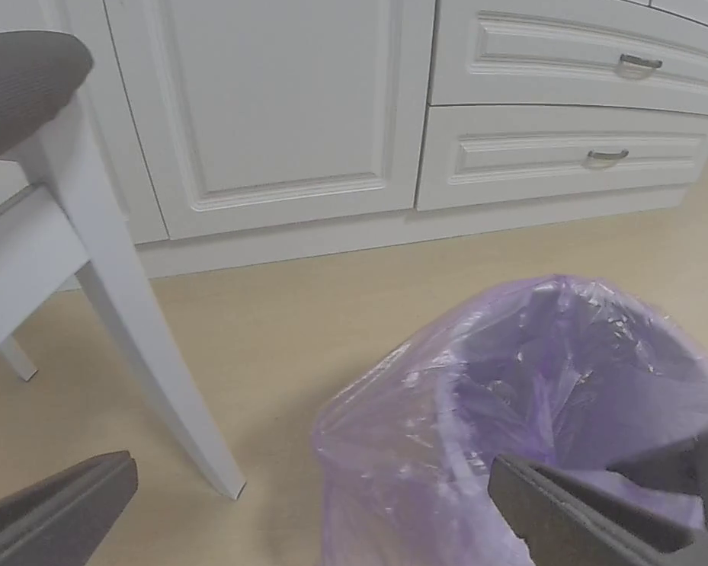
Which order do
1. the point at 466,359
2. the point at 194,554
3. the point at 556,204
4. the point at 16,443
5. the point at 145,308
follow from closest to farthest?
1. the point at 145,308
2. the point at 466,359
3. the point at 194,554
4. the point at 16,443
5. the point at 556,204

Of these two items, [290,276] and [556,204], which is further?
[556,204]

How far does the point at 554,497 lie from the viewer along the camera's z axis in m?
0.067

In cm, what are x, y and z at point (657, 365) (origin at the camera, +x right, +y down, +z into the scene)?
(23.7, 6.5, 26.5)

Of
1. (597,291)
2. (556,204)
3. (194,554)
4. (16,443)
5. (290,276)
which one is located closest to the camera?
(597,291)

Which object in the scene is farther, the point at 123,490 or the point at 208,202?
the point at 208,202

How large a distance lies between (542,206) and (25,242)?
31.90 inches

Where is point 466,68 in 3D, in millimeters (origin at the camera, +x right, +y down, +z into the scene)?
(161, -297, 501)

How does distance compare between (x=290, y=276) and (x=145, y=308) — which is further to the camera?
(x=290, y=276)

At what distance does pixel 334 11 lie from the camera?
1.352 ft

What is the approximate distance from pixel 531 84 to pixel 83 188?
61.7cm

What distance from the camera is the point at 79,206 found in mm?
139

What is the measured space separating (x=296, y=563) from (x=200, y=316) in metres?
0.375

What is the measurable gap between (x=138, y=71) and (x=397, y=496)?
0.504 m

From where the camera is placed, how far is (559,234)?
0.769 metres

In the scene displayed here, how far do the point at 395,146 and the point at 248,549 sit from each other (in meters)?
0.550

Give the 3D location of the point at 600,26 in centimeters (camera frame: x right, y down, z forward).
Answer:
(39.1, -38.6, 48.9)

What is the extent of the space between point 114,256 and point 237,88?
368 mm

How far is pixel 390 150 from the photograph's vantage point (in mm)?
571

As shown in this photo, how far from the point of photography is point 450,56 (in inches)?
19.08

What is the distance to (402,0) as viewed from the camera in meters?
0.420

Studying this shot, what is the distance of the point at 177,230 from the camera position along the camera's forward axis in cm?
56.5

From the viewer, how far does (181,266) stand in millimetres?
625
